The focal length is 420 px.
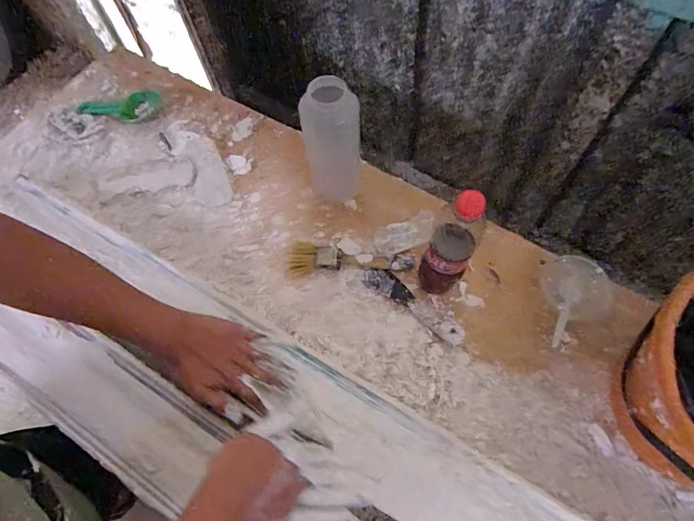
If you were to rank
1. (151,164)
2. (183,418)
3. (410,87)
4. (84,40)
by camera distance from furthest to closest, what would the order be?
(84,40) → (410,87) → (151,164) → (183,418)

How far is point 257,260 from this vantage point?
68.8cm

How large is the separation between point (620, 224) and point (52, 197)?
1304 millimetres

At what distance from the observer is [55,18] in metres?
1.89

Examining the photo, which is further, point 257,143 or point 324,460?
point 257,143

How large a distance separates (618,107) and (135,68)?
3.422 feet

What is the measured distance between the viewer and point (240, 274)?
674 millimetres

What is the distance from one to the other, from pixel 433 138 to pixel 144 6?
201.4cm

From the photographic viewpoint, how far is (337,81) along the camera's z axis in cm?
56.5

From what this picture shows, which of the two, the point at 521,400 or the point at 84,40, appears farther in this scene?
the point at 84,40

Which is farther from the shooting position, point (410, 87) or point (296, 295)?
point (410, 87)

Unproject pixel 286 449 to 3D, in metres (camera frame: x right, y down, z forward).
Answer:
(-0.064, 0.199, 0.441)

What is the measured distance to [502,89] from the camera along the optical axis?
1.08 meters

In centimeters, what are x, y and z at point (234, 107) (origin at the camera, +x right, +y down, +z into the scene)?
(-22.7, -30.8, 84.4)

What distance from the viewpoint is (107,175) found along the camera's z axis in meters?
0.74

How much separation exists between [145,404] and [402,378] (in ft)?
1.15

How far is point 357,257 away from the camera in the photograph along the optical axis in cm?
68.1

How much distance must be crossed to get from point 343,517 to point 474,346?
30.3 centimetres

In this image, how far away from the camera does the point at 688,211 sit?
1.02 meters

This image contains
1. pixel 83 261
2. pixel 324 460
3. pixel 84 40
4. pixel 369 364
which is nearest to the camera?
pixel 83 261

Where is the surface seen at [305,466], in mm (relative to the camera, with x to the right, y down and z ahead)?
(-45, 225, 459)

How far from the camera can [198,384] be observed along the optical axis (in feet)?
1.72

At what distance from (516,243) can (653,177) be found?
1.953 feet
